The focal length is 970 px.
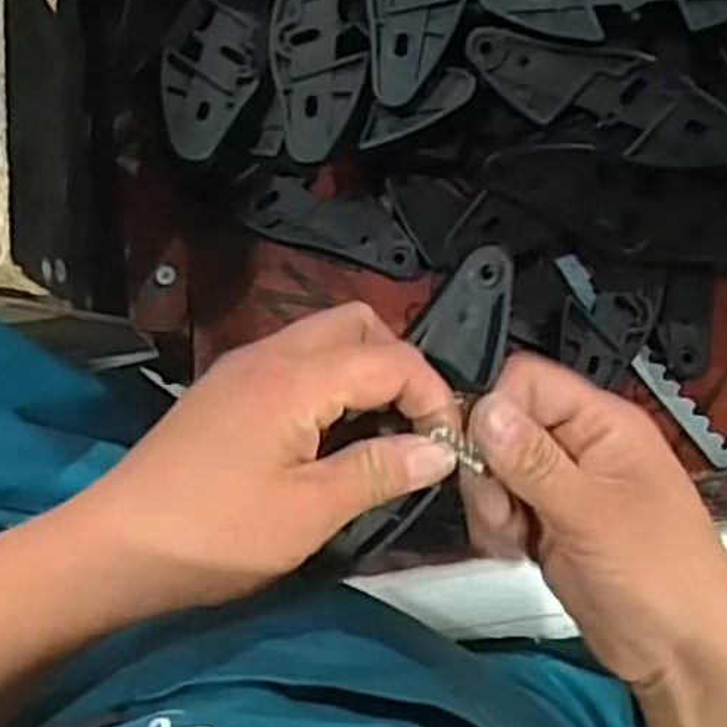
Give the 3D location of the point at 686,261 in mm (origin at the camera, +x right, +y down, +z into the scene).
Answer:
(150, -47, 445)

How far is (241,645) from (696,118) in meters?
0.283

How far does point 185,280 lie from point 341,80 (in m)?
0.115

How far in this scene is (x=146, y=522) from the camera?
28.2 cm

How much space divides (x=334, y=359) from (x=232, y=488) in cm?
5.0

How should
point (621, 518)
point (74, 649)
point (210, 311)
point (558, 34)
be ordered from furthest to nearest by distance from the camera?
point (210, 311), point (558, 34), point (621, 518), point (74, 649)

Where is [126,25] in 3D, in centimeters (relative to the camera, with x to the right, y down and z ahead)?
(-10.3, -14.7, 42.9)

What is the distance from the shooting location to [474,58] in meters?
0.409

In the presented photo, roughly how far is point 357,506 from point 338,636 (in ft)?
0.243

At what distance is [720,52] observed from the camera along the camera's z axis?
16.25 inches

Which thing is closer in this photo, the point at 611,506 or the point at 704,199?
the point at 611,506

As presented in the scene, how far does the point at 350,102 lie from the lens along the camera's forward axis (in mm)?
405

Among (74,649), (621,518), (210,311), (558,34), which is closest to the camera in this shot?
(74,649)

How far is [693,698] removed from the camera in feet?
1.051

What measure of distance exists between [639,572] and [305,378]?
0.123 m

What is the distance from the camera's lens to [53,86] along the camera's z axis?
381 mm

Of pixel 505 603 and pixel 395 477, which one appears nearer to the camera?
pixel 395 477

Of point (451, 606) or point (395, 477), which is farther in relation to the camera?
point (451, 606)

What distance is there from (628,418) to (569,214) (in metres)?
0.126

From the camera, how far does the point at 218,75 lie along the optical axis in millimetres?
413

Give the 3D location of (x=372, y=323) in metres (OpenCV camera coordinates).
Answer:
(0.003, -0.014, 0.335)

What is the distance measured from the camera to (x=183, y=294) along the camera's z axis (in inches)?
17.62

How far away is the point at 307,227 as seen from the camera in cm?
44.7
